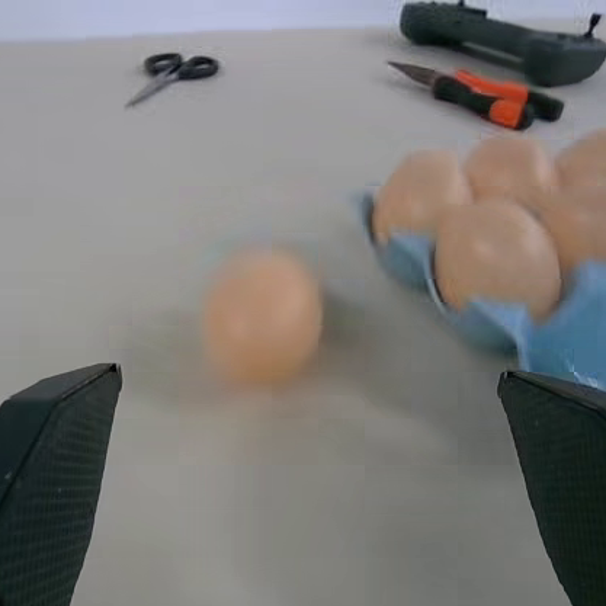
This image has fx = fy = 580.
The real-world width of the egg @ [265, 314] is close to 3.7 centimeters.
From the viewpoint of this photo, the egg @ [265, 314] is 17.3 centimeters away.
